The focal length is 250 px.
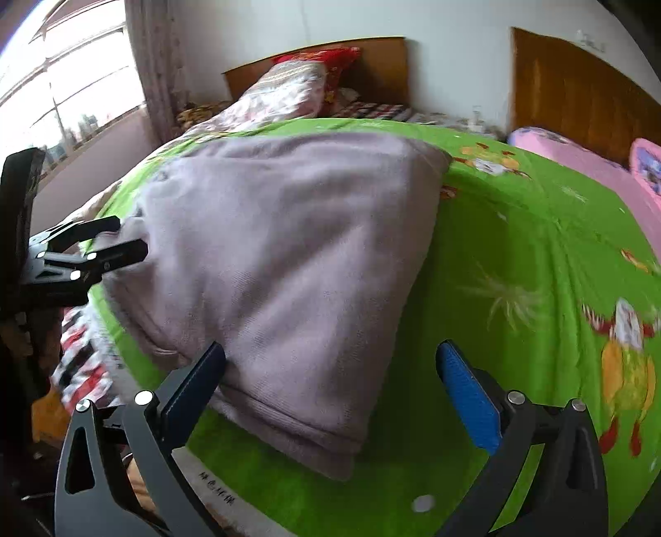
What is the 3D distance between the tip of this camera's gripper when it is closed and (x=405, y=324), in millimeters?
48

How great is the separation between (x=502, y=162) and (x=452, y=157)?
3.38 inches

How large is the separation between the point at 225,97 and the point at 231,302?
2.442 metres

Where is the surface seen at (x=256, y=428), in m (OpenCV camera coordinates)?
(-0.033, 0.069, 0.095)

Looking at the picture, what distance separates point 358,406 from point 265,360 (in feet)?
0.143

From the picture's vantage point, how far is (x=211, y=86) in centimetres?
166.7

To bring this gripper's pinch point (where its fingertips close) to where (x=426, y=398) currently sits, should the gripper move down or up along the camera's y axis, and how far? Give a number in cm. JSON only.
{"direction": "down", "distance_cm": 2.8}

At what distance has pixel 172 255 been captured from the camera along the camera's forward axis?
5.65 inches

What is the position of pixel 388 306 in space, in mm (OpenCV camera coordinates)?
(27, 15, 114)

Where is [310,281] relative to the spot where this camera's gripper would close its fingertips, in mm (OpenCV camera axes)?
(-11, -33, -11)

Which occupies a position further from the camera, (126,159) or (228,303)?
(126,159)

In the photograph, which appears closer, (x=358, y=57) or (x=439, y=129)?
(x=439, y=129)

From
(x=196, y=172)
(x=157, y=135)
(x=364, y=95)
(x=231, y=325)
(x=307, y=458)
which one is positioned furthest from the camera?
(x=157, y=135)

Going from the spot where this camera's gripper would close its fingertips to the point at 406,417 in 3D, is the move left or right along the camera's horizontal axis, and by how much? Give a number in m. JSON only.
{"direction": "right", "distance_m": 0.037}

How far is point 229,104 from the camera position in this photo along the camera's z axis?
176.2cm

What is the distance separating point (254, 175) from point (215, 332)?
11.7 cm

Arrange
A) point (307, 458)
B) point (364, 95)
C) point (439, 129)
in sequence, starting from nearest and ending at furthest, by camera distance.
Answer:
point (307, 458) → point (439, 129) → point (364, 95)

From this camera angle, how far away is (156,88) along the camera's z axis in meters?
1.319

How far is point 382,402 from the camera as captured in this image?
11.7 centimetres

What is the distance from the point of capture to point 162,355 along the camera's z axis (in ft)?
0.387

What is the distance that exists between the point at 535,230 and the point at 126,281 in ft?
1.161

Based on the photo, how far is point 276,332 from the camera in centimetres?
10.8

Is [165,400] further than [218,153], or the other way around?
[218,153]

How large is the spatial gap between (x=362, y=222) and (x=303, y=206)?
0.037 metres

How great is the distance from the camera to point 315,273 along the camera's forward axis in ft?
0.396

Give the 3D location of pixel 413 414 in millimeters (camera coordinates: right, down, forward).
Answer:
(42, 71, 109)

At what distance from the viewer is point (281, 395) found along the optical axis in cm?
9.3
